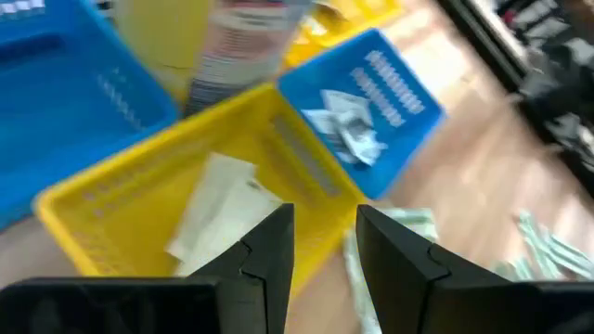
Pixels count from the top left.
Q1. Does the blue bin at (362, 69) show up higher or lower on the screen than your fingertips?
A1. higher

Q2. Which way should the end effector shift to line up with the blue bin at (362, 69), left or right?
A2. right

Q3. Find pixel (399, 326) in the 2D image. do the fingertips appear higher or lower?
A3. higher

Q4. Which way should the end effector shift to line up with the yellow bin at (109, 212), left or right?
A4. left

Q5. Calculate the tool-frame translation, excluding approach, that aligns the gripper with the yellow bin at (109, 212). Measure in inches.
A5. left: 4.9, down: 1.2

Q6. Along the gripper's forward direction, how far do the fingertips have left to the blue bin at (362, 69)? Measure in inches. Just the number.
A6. 9.6

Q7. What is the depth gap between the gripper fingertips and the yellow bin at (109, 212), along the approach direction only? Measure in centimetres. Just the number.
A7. 6.5

